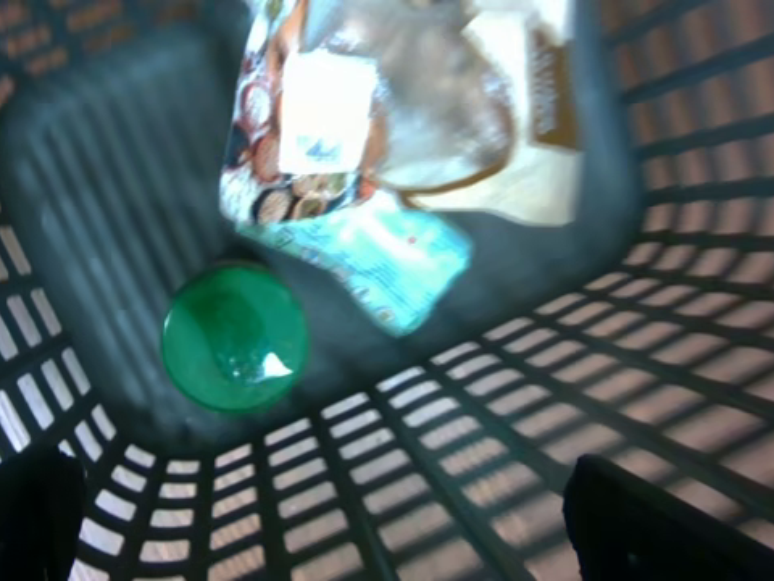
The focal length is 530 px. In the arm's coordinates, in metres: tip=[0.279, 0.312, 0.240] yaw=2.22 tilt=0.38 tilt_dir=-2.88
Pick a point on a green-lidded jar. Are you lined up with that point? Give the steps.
Green-lidded jar: at (237, 346)
Spot straight below the gripper: (269, 335)
Offset right in the image ≈ -0.014 m
Offset up in the image ≈ -0.005 m
Image right, in the arm's axes = (cos(yaw), sin(yaw)) = (cos(2.22), sin(2.22)) = (-0.605, 0.797)
Image up, in the arm's axes = (-sin(yaw), cos(yaw)) = (-0.797, -0.605)
Move = offset right × image right + offset up × image up = -0.014 × (-0.605, 0.797) + (-0.005) × (-0.797, -0.605) = (0.012, -0.008) m
New position = tip + move = (0.279, 0.312) + (0.012, -0.008) = (0.291, 0.304) m
Distance to move = √(0.012² + (-0.008)²) = 0.014 m
Lined up (within 0.02 m)? 0.014 < 0.02, so yes
